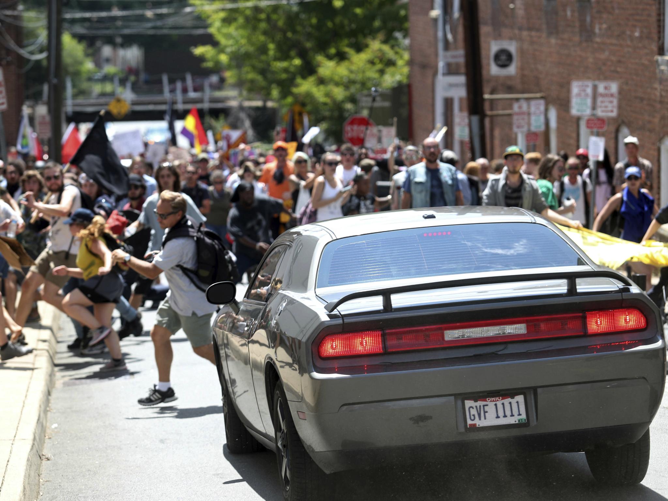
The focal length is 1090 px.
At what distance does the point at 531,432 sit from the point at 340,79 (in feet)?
142

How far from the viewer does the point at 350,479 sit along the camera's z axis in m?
6.12

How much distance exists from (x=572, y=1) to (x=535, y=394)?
20.4 metres

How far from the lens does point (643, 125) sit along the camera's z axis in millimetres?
20000

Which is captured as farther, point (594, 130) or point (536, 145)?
point (536, 145)

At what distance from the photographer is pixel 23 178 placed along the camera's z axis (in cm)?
1314

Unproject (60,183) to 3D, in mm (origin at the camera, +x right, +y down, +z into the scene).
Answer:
(-3093, -759, 12375)

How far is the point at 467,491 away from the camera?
579cm

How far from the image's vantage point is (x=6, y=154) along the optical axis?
2734 centimetres

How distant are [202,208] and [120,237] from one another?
201cm

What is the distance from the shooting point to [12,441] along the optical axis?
7.07m

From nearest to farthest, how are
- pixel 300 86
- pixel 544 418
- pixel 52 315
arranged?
1. pixel 544 418
2. pixel 52 315
3. pixel 300 86

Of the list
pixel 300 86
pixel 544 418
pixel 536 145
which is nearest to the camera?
pixel 544 418

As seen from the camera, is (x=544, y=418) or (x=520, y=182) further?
(x=520, y=182)

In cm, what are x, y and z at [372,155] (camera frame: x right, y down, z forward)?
(97, -239, 2736)

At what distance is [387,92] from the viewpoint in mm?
40031

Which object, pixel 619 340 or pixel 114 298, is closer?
pixel 619 340

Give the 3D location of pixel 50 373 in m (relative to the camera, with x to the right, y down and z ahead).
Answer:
(-2.72, 1.18, 10.48)

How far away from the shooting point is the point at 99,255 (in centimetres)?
1084

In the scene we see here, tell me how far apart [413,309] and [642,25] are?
16219 mm

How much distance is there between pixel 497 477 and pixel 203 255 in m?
3.48

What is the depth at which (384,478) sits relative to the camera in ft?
20.2

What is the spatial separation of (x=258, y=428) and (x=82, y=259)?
5.13 m
